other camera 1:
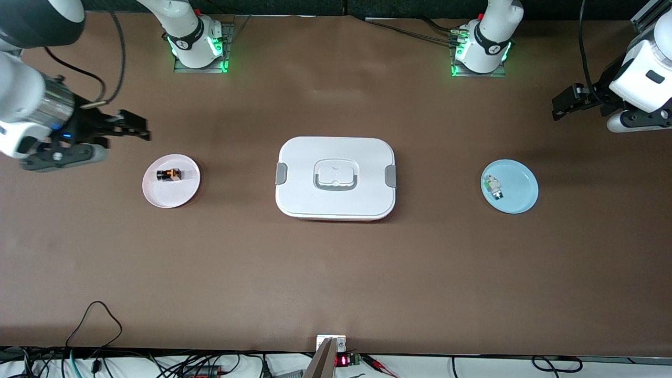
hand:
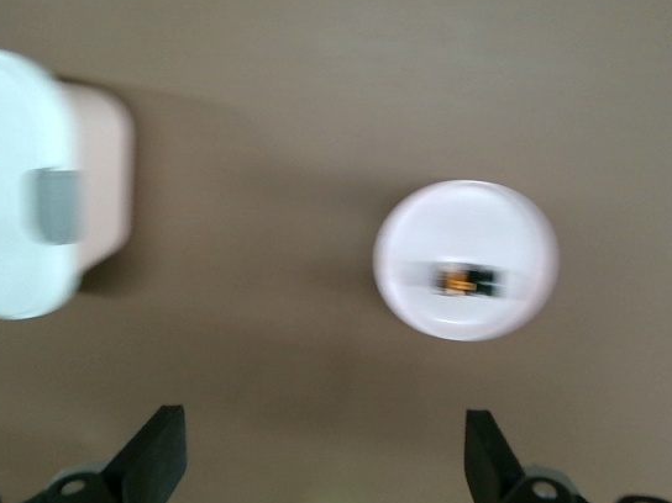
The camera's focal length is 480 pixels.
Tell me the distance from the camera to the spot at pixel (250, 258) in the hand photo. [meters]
0.576 m.

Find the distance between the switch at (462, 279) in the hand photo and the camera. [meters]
0.509 m.

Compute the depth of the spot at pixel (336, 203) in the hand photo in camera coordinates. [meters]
0.542 m.

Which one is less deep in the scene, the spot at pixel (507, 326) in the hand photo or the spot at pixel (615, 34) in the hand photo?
The spot at pixel (615, 34) in the hand photo.

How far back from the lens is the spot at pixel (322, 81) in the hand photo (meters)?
0.507 m.

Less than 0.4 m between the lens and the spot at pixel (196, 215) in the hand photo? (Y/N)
N.

